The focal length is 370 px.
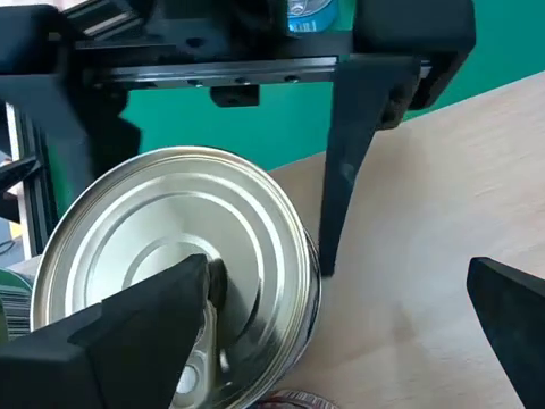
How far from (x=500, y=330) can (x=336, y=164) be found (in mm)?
73

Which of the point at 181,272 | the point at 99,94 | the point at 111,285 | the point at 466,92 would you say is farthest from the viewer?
the point at 466,92

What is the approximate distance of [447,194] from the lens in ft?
0.599

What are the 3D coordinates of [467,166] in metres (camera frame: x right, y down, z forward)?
(0.102, -0.020, 0.184)

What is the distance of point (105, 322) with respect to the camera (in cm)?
6.9

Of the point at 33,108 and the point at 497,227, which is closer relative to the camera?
the point at 33,108

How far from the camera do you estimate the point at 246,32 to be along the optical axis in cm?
13.6

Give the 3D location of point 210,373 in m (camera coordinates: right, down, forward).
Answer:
(-0.017, 0.046, 0.101)

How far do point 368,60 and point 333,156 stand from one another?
3.4 centimetres

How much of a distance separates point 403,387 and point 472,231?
0.270ft

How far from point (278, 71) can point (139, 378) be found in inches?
4.40

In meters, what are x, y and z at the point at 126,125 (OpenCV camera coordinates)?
(-0.062, -0.034, 0.165)

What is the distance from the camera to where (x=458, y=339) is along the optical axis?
16.2cm

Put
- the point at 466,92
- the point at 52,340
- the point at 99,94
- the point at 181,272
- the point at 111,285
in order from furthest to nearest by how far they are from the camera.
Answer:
the point at 466,92 → the point at 99,94 → the point at 111,285 → the point at 181,272 → the point at 52,340

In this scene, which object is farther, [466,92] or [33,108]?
[466,92]

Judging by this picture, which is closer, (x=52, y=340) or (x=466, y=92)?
(x=52, y=340)

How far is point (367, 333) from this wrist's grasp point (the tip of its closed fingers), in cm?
8.1

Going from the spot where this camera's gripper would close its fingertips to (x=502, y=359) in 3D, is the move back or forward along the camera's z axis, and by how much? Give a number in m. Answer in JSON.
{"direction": "back", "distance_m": 0.022}

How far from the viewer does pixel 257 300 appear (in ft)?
0.357

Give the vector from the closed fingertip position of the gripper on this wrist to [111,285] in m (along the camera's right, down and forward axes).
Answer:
(-0.070, 0.005, 0.011)

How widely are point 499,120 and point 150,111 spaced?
0.325 m

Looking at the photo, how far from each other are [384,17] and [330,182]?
5.7cm

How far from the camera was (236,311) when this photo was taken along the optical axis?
0.110 meters

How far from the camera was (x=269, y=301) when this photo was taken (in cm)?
10.7

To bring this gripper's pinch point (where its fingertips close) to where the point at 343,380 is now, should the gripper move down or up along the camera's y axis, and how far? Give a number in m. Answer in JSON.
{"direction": "down", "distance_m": 0.062}

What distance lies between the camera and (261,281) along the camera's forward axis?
0.361 ft

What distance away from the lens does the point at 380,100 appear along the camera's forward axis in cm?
12.4
